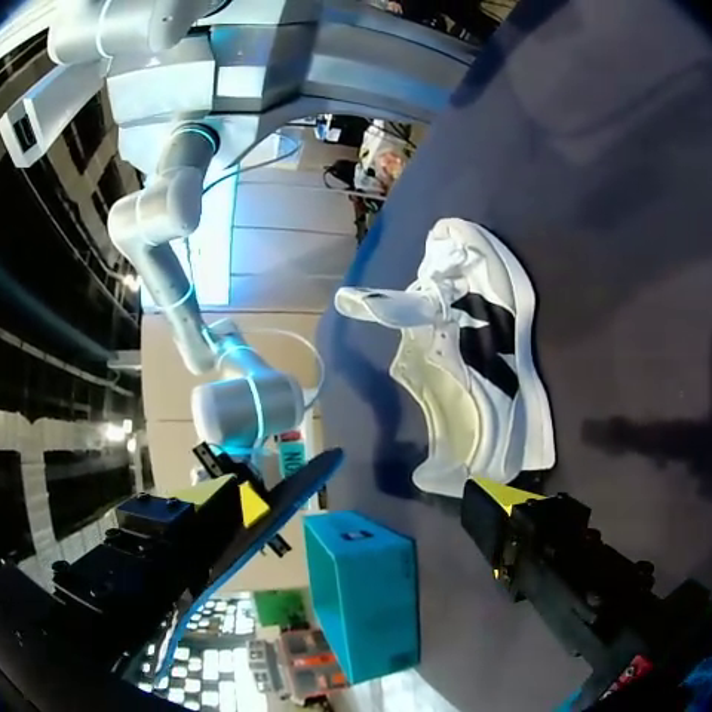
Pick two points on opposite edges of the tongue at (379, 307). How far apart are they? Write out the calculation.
Real size: about 8.7 cm
Edge pixels: (336, 304), (437, 312)
Size in pixels = sqrt((437 - 336)^2 + (312 - 304)^2) = 101 px
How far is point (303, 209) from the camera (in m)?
2.55
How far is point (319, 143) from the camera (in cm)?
238.7
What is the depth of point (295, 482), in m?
0.21
